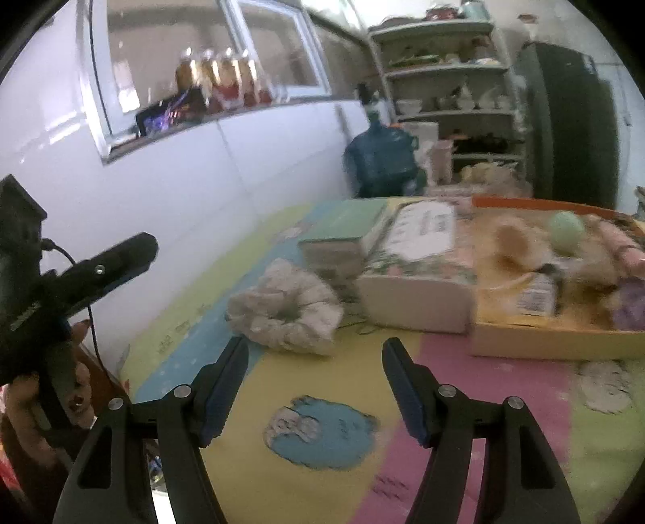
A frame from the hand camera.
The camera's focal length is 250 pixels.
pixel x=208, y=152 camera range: 42.1 centimetres.
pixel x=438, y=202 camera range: 23.0 centimetres.
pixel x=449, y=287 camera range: 14.4 centimetres.
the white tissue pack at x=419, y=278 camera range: 15.2 centimetres.
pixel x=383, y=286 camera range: 17.1 centimetres.
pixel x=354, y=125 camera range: 97.8 centimetres.
